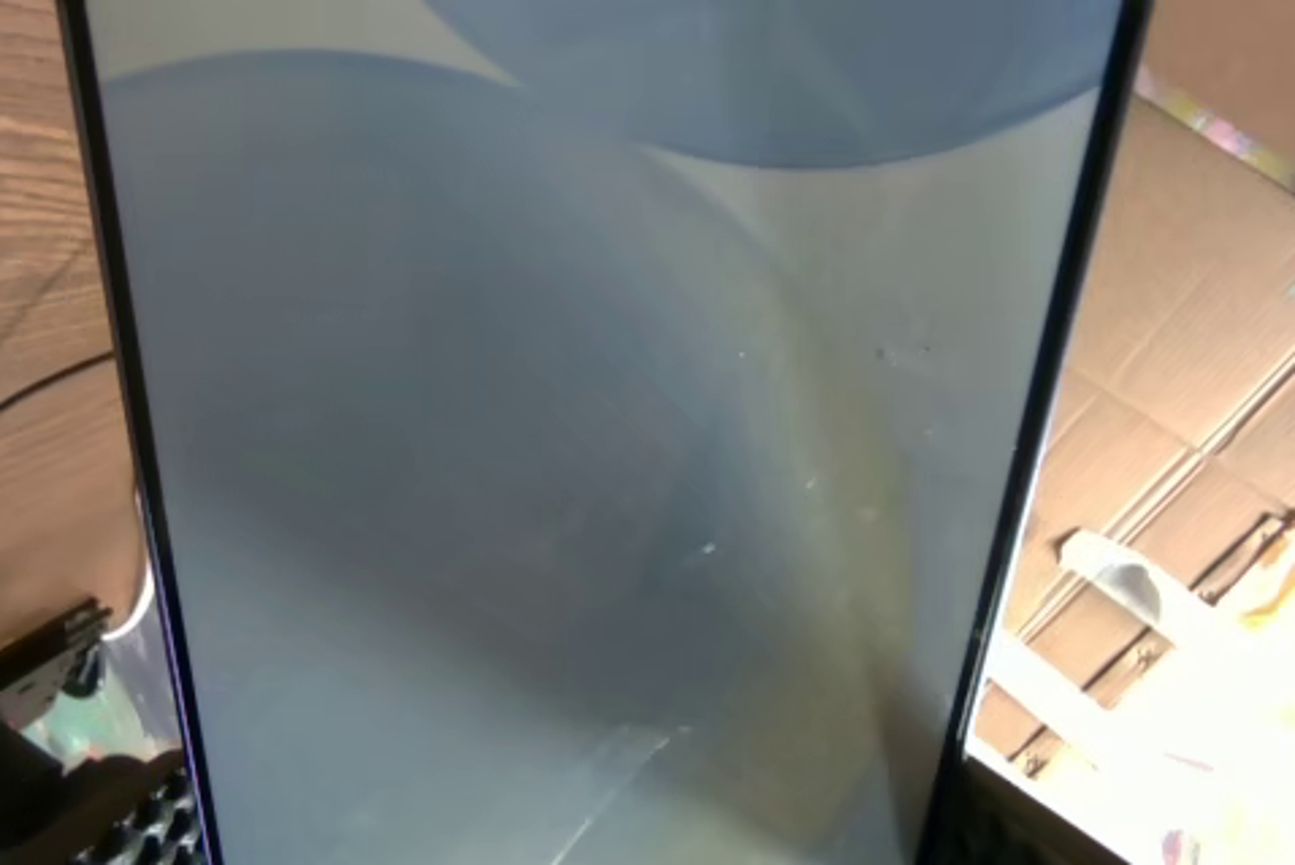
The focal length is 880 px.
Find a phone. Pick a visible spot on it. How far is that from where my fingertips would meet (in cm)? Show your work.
Where the fingertips would meet: pixel (535, 801), depth ≈ 9.5 cm
Phone: pixel (591, 275), depth ≈ 6.6 cm
Forward = object depth - fingertip depth = 6.6 - 9.5 = -2.9 cm
Right of the fingertips ≈ 0.5 cm
Down from the fingertips ≈ -5.0 cm
Distance = √(forward² + right² + down²) = √((-2.9)² + 0.5² + (-5.0)²) = 5.8 cm
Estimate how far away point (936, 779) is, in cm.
8.2
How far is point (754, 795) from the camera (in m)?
0.082
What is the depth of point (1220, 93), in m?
0.642
